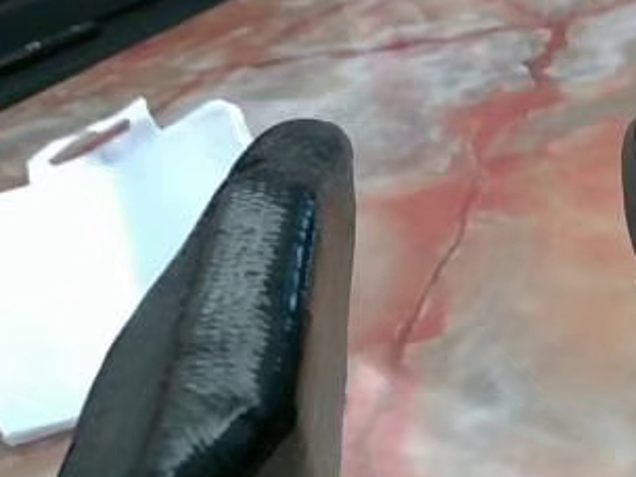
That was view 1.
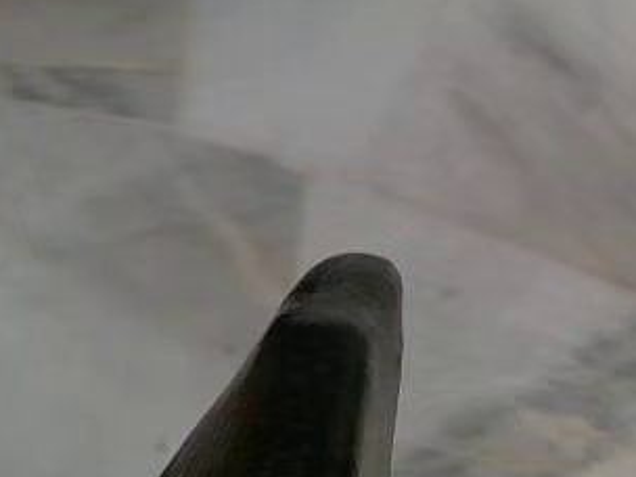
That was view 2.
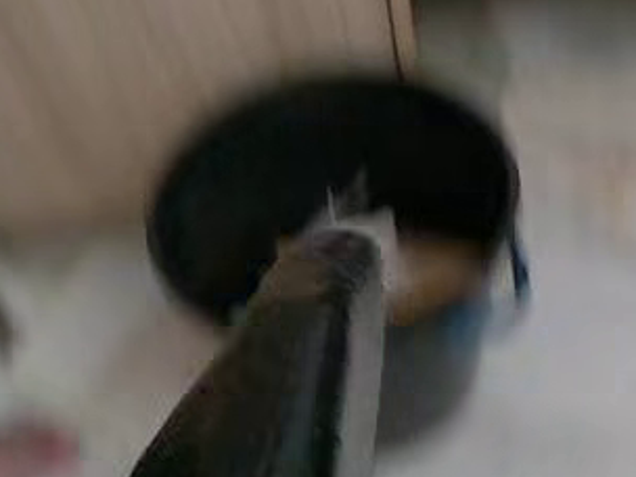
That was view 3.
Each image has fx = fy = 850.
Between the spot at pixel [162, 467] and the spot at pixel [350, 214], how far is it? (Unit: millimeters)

approximately 838 mm

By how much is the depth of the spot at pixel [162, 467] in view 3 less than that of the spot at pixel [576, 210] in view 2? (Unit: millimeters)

614 mm

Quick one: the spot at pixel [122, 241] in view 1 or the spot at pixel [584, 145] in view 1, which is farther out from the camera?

the spot at pixel [584, 145] in view 1

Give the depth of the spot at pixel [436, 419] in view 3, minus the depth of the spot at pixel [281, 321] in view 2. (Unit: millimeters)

736 mm

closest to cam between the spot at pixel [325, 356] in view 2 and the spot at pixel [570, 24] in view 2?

the spot at pixel [325, 356] in view 2

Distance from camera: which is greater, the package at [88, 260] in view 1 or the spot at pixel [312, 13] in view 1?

the spot at pixel [312, 13] in view 1

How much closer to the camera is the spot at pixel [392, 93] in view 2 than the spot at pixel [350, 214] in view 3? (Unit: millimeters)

160 mm

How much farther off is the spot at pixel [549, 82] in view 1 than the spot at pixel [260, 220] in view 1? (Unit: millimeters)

approximately 338 mm

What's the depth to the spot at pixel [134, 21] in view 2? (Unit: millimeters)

approximately 842 mm

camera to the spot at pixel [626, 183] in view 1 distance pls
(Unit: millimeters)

approximately 102 mm

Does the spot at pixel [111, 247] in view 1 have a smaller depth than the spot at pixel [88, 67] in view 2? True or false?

true

